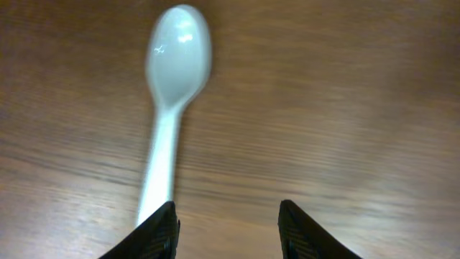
Estimate the distance from the camera to the pale utensil at pixel (x=180, y=49). Report lengths in centimetres. 13.8 cm
In order to align with the pale utensil at pixel (x=180, y=49), should the arm translate left or right? left
For pointing straight at the pale utensil at pixel (x=180, y=49), is the needed shift up or down in the camera frame? up
